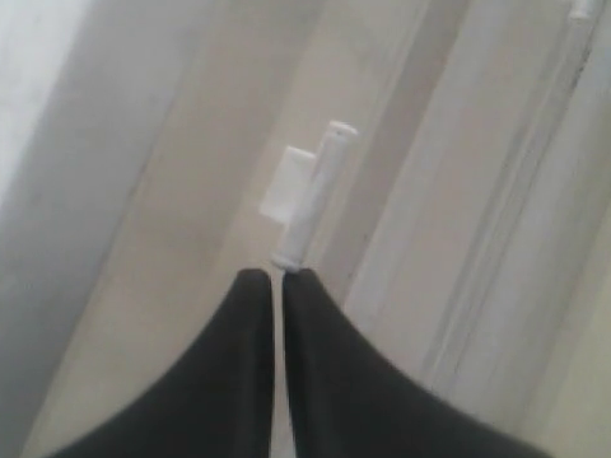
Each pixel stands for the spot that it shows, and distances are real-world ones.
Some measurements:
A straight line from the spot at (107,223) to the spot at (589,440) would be 22.7 cm long.
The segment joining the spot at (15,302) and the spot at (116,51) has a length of 3.3 cm.
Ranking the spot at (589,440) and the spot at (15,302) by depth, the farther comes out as the spot at (589,440).
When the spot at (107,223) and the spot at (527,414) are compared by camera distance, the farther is the spot at (527,414).
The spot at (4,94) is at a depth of 7.6 cm.
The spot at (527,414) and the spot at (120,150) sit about 22.9 cm from each other.
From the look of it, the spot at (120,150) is 8.0 cm from the camera.
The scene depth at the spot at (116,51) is 7.6 cm.
